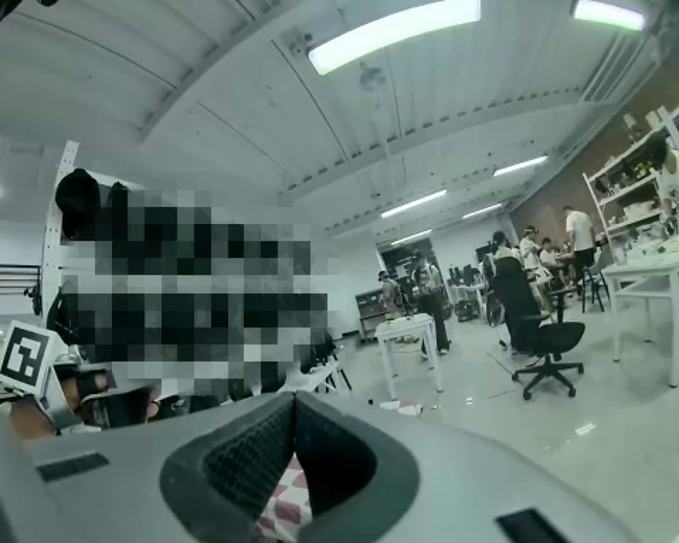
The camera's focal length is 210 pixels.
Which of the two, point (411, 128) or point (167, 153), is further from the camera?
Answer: point (411, 128)
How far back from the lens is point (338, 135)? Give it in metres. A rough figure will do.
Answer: about 2.2 m
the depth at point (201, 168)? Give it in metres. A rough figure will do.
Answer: about 1.9 m
